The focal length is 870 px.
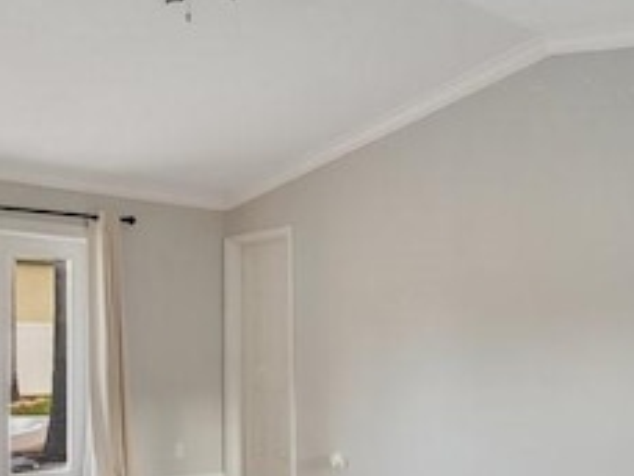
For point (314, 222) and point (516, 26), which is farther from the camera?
point (314, 222)

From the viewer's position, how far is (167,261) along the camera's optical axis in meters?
7.40

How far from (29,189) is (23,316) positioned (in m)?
0.99

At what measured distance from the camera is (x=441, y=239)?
617 cm

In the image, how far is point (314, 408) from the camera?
22.7 feet

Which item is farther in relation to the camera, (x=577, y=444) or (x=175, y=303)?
(x=175, y=303)

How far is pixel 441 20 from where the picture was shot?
5204 millimetres

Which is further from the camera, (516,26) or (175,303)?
(175,303)

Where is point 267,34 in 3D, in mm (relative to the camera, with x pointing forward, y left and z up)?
(5056, 306, 1123)

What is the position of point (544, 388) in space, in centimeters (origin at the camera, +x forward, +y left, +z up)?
(548, -138, -95)

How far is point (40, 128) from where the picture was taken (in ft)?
19.1

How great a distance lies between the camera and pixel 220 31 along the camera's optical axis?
4.95 meters

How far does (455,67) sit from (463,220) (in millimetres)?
988

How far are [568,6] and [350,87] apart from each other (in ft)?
4.94

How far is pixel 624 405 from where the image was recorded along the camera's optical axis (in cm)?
513

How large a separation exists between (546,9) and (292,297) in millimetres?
3153

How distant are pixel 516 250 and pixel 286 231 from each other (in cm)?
221

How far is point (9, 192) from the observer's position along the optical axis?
650 centimetres

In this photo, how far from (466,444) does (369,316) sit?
1233 mm

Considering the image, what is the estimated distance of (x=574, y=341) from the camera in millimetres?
5389

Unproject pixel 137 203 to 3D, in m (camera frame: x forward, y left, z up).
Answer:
(7.29, 1.54, 0.28)
